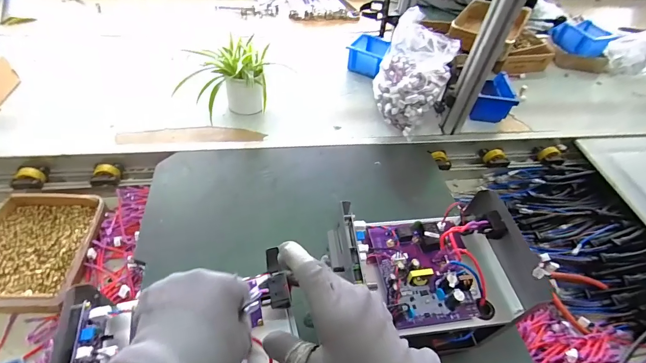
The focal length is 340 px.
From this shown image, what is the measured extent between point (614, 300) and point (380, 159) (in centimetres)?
49.8

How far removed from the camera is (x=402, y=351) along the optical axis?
273mm

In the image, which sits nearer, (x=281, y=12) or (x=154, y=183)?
(x=154, y=183)

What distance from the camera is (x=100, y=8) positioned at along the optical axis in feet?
4.274

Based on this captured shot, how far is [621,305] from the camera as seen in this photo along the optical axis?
637 mm

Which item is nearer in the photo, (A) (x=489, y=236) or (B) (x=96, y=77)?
(A) (x=489, y=236)

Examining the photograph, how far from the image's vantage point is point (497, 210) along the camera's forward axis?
17.24 inches

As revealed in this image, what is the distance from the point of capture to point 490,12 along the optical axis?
65.2 cm

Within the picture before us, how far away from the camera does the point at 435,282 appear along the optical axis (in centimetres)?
42.0

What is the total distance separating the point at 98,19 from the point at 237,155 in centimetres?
95.7

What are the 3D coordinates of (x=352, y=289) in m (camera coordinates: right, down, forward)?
(0.024, 0.093, 0.293)

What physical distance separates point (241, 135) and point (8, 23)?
3.462ft

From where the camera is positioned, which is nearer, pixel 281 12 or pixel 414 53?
pixel 414 53

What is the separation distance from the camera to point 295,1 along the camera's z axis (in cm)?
142.7

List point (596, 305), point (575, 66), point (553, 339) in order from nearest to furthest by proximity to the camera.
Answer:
point (553, 339) → point (596, 305) → point (575, 66)

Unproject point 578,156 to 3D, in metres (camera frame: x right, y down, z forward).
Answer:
(0.626, -0.062, 0.866)

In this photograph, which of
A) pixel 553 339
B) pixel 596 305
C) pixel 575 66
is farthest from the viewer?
pixel 575 66

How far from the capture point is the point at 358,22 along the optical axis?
1.393m

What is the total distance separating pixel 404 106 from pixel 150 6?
1170 mm

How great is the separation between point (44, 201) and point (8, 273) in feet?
0.506

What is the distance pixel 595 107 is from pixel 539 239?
0.736 meters

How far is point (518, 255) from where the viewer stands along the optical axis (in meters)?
0.411

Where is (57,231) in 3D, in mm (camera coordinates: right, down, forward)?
(-505, 96, 635)
